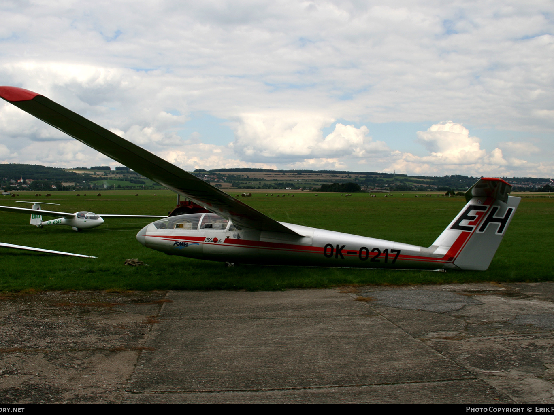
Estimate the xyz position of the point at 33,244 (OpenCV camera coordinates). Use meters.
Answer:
(-10.55, 1.62, 15.74)

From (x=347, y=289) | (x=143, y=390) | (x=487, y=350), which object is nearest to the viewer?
(x=143, y=390)

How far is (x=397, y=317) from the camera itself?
6542 mm

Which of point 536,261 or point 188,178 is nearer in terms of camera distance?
point 188,178

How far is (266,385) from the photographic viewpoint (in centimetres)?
408

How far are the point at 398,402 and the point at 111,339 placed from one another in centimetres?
402

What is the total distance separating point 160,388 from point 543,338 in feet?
18.1

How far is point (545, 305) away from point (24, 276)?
1192 centimetres

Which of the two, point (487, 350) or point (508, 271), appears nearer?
point (487, 350)

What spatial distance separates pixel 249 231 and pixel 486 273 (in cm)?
651

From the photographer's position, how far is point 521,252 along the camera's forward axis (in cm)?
1428

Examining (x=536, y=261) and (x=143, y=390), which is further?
(x=536, y=261)

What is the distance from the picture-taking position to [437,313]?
22.2 feet

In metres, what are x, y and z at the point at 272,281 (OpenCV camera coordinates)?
(-0.11, 1.86, 9.24)

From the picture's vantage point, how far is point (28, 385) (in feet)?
12.9

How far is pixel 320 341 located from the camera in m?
5.43

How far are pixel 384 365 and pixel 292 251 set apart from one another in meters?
5.46

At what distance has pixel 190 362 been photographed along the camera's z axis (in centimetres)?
467

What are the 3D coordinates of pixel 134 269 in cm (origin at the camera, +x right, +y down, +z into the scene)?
(-404, 178, 1037)

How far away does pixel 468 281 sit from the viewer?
30.6 feet

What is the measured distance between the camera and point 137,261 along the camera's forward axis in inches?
450

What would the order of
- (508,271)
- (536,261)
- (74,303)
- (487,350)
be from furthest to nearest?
(536,261) > (508,271) > (74,303) > (487,350)

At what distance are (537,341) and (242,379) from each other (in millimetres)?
4394
